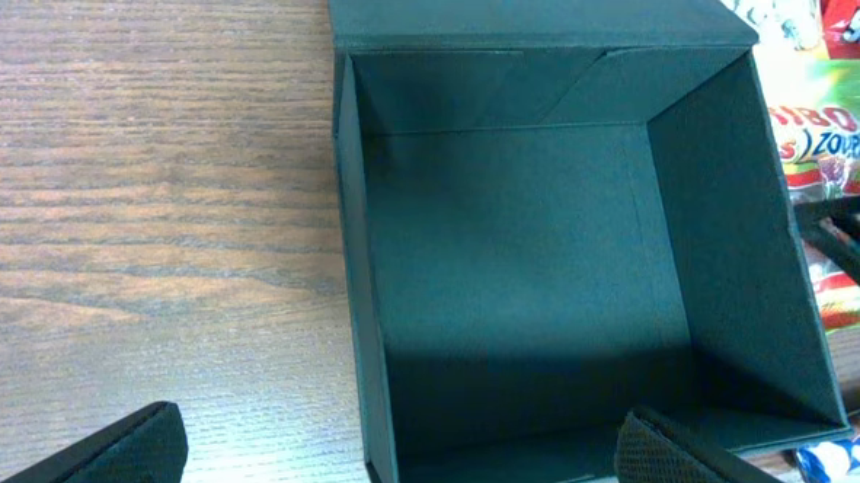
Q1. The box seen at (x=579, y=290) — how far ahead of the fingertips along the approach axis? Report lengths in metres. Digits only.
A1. 0.165

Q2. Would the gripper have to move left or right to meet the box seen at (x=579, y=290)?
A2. right

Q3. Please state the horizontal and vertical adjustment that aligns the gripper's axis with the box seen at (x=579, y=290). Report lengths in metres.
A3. right 0.105, then down 0.061

